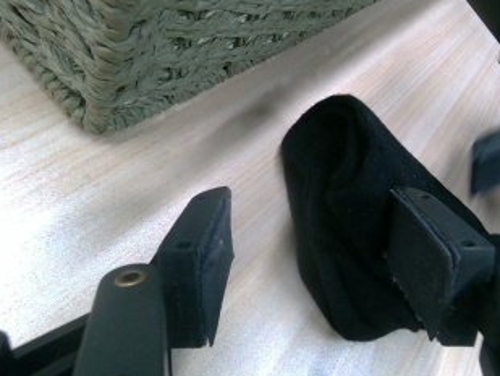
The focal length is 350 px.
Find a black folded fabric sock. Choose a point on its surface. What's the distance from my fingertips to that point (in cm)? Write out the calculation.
Where the fingertips would meet: at (307, 214), depth: about 11.4 cm
Black folded fabric sock: at (347, 216), depth: about 10.0 cm
Forward = object depth - fingertip depth = 10.0 - 11.4 = -1.4 cm
Right of the fingertips: about 1.0 cm
Down from the fingertips: about 0.0 cm
Distance = sqrt(forward^2 + right^2 + down^2) = sqrt((-1.4)^2 + 1.0^2 + 0.0^2) = 1.7 cm
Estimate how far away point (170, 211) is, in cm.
11.5
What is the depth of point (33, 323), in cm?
8.6
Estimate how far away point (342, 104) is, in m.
0.108
